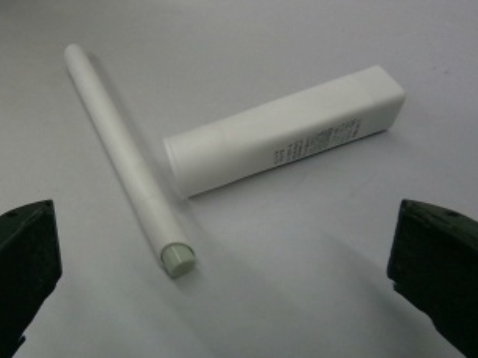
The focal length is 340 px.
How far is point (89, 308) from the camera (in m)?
0.120
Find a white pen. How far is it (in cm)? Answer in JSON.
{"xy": [172, 249], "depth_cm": 11.5}
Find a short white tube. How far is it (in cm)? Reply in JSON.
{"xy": [347, 108], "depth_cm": 12.1}
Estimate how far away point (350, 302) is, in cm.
10.6
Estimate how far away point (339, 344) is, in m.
0.101
